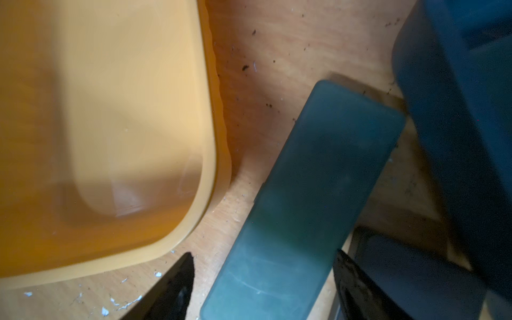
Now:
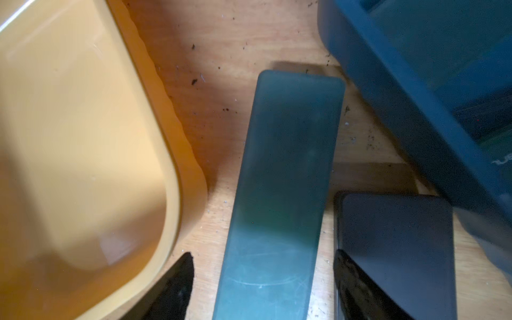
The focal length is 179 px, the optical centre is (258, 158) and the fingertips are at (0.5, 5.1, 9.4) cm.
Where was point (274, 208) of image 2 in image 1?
[294, 222]
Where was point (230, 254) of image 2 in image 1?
[237, 250]
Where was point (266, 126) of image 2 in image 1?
[309, 138]
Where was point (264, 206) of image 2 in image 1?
[284, 217]
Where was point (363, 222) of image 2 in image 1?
[381, 269]
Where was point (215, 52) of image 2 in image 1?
[274, 44]
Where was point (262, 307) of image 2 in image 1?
[254, 313]
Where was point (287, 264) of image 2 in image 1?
[290, 281]
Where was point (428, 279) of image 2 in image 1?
out of view
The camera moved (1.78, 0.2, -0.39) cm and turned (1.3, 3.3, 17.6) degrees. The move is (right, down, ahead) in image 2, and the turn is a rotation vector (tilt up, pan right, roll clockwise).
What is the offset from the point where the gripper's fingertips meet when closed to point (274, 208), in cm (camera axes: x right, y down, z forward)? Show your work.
Same point in image 1: (294, 222)
Lens distortion: small
Without the rotation = (294, 222) rotated by (-1.3, -3.3, -17.6) degrees = (302, 213)
Parallax in x = 302 - 274 = 28 px
Pixels from centre = 302 - 258 = 44 px
Depth = (focal length × move right - pixels from centre × move ahead) / parallax = (179 × 1.78 - 44 × (-0.39)) / 28 = (318.62 - (-17.16)) / 28 = 335.78 / 28 = 12.0 cm
Right of the camera ≈ 1.0 cm
Down from the camera ≈ 3.1 cm
Offset = (right, down, depth) - fingertips = (1.0, 3.1, 12.0) - (0.5, 5.1, 9.4) = (0.5, -2.0, 2.6) cm
Between the fingers? no
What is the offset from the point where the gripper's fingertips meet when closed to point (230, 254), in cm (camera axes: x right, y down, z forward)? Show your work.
Same point in image 1: (237, 250)
Lens distortion: small
Without the rotation = (237, 250) rotated by (-1.3, -3.3, -17.6) degrees = (256, 259)
Parallax in x = 256 - 230 = 26 px
Pixels from centre = 256 - 258 = -2 px
Depth = (focal length × move right - pixels from centre × move ahead) / parallax = (179 × 1.78 - (-2) × (-0.39)) / 26 = (318.62 - 0.78) / 26 = 317.84 / 26 = 12.2 cm
Right of the camera ≈ -2.0 cm
Down from the camera ≈ 6.1 cm
Offset = (right, down, depth) - fingertips = (-2.0, 6.1, 12.2) - (0.5, 5.1, 9.4) = (-2.5, 1.0, 2.8) cm
Between the fingers? no
